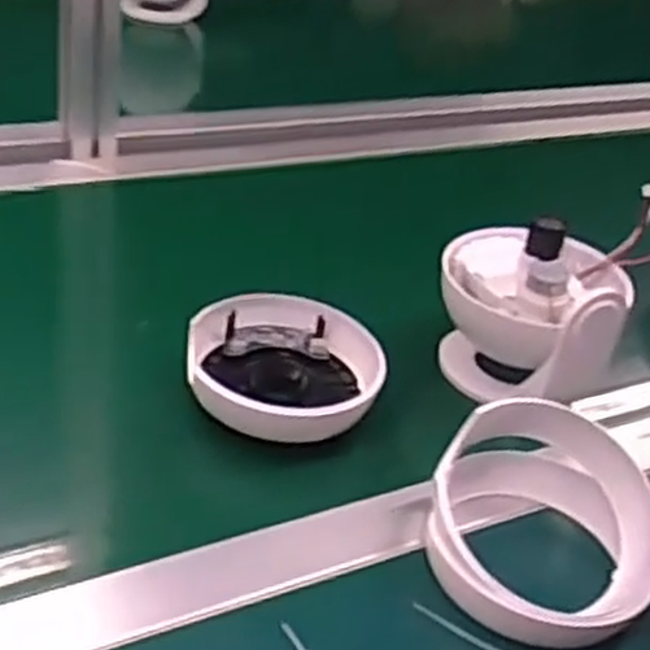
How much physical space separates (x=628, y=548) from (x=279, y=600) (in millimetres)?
184

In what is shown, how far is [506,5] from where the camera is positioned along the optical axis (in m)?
1.917

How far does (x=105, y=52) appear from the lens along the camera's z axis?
0.790 meters

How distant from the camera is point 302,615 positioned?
45.0cm

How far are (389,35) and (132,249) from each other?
124.6 centimetres

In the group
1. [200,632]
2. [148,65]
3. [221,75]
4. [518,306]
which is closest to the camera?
[200,632]

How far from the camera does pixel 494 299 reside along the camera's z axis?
0.599m

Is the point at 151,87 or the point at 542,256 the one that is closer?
the point at 542,256

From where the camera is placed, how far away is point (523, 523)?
0.545 metres

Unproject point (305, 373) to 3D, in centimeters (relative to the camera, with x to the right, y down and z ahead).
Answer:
(-1.2, 3.0, 58.9)

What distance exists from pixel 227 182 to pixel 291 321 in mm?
382

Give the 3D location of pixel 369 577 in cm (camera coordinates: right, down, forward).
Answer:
(2.2, 12.8, 48.1)

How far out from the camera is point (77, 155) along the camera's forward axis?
0.821 meters

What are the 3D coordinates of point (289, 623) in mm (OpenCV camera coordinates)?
(-16, 140, 443)

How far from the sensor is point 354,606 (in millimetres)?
464

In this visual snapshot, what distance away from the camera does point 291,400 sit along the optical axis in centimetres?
58.0

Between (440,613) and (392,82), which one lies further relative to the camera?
(392,82)

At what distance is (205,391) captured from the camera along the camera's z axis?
0.532 metres

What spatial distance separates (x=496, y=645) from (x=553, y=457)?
0.418ft

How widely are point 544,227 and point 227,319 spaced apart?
20.3 cm

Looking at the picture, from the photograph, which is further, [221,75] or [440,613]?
[221,75]

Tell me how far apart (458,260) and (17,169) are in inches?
16.08

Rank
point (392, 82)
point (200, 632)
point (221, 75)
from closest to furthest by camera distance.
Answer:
1. point (200, 632)
2. point (221, 75)
3. point (392, 82)
